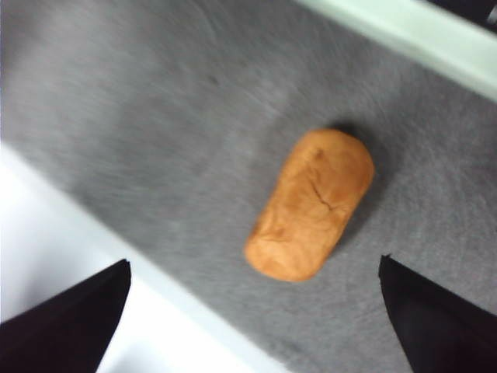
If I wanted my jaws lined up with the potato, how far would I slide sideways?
Right 2.8 cm
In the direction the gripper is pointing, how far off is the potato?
6.1 cm
